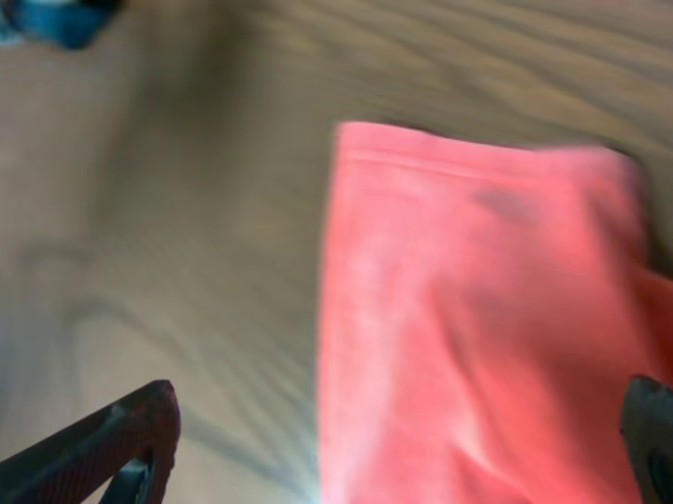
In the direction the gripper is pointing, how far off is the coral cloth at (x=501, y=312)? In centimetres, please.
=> 6.9 centimetres
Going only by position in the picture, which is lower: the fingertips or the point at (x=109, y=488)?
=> the point at (x=109, y=488)
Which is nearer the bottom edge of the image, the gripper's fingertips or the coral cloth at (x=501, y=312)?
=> the gripper's fingertips
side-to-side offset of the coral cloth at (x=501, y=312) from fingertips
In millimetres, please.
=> right 38 millimetres
